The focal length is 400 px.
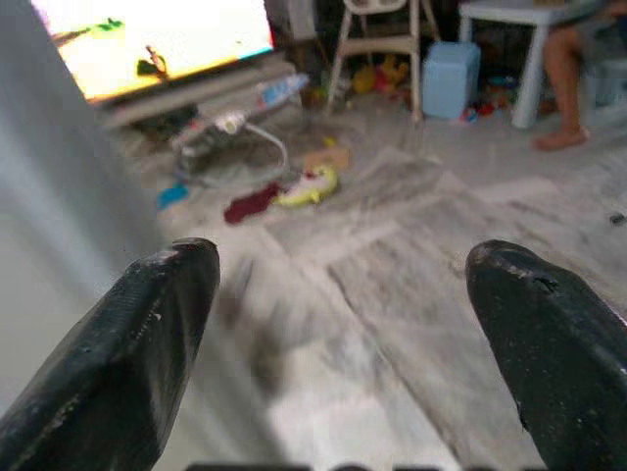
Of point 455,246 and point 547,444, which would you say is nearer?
point 547,444

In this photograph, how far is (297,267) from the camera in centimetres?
127.7

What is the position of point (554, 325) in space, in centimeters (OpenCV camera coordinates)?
(4.0, 1.5, 6.6)

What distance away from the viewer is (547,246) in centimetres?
117.0

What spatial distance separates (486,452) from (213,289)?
0.87 m

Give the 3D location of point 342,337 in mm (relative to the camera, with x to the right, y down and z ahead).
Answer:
(69, 265, 1033)

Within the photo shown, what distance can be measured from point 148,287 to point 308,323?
104.4 cm

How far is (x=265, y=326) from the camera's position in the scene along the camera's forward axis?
1.10 m

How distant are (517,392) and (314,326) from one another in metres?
1.02

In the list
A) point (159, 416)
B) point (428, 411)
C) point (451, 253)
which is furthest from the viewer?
point (451, 253)

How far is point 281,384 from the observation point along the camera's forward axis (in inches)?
37.65

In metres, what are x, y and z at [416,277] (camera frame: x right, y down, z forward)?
(0.293, 0.124, 1.158)

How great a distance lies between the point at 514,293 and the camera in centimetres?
7.8

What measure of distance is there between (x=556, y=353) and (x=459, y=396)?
2.984 feet

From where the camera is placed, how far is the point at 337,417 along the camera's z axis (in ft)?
2.87

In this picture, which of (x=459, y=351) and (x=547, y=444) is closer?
(x=547, y=444)

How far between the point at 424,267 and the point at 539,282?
114.9 cm

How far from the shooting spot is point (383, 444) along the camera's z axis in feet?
2.67

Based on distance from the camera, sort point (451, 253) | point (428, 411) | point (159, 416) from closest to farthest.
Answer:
point (159, 416) < point (428, 411) < point (451, 253)

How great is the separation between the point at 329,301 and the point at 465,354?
38.3 centimetres

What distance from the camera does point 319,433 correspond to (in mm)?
853

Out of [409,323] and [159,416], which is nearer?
[159,416]

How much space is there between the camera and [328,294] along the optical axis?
1.16m
